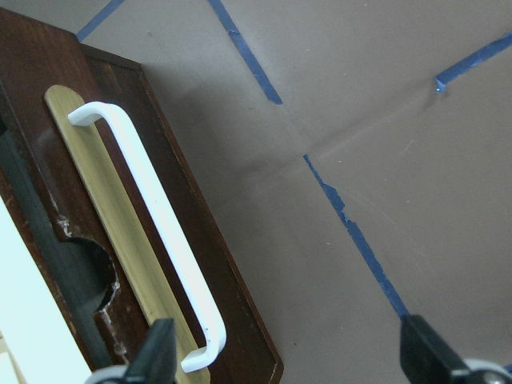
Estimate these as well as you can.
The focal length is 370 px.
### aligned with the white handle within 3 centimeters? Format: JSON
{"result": false}

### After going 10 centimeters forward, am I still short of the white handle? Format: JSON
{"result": false}

